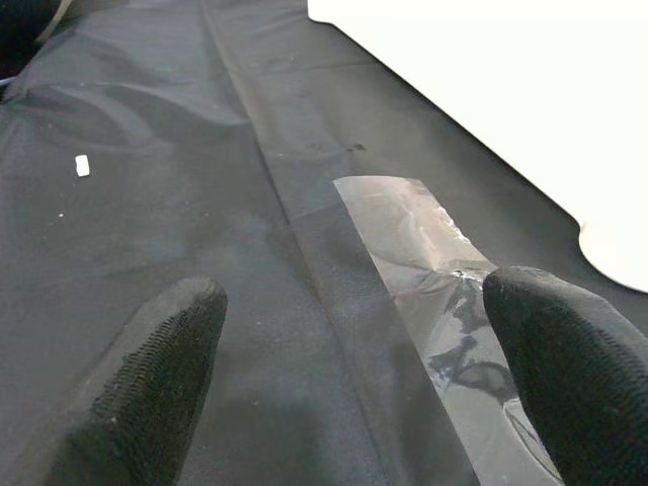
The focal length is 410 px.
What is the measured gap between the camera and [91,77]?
355 millimetres

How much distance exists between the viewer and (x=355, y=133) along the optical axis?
304 mm

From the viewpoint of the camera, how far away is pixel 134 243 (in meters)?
0.218

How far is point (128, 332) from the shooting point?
0.074 meters

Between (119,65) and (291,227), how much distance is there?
0.885ft

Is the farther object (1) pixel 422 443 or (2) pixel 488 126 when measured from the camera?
(2) pixel 488 126

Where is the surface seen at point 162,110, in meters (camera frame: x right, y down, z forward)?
(-0.128, -0.099, 0.318)

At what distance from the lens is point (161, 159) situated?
273 mm

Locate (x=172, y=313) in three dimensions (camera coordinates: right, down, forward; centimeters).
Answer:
(-3.0, 1.4, 7.9)

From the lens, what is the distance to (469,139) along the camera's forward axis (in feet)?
1.003

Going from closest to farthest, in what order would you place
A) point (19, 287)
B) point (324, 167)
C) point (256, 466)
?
point (256, 466), point (19, 287), point (324, 167)

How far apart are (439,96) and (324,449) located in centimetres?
27.4

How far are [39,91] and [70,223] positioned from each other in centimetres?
18.3

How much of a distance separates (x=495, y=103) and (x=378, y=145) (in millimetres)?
82

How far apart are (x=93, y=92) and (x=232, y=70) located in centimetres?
11.7

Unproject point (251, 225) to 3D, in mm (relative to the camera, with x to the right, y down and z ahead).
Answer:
(-42, -8, 229)

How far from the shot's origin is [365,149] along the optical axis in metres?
0.288

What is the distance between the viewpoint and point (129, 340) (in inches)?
2.80

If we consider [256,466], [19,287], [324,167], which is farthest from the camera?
[324,167]

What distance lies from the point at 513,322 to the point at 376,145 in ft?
0.722

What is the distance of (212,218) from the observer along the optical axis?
0.232 meters

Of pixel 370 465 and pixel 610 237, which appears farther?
pixel 610 237

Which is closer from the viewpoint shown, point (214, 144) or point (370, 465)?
point (370, 465)
